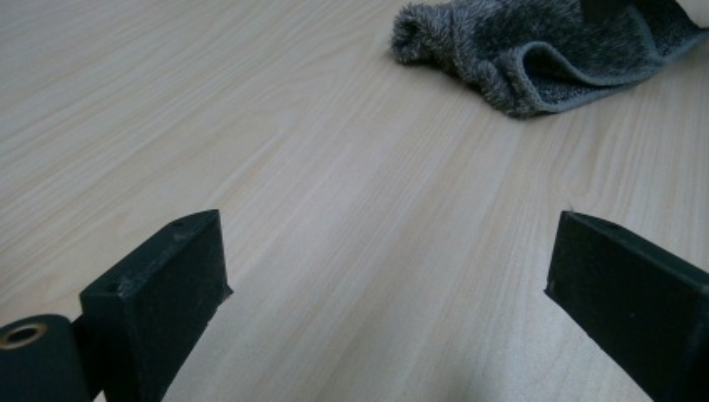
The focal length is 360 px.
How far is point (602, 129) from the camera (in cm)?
20.4
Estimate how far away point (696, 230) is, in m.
0.161
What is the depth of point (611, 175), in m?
0.183
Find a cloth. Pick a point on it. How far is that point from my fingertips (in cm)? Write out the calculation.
Where the fingertips would meet: pixel (385, 225), depth ≈ 11.4 cm
Cloth: pixel (537, 51), depth ≈ 20.4 cm
Ahead = object depth - fingertip depth = 20.4 - 11.4 = 9.0 cm
Right of the fingertips ≈ 9.4 cm
Down from the fingertips ≈ -9.2 cm
Total distance = √(ahead² + right² + down²) = √(9.0² + 9.4² + (-9.2)²) = 15.9 cm
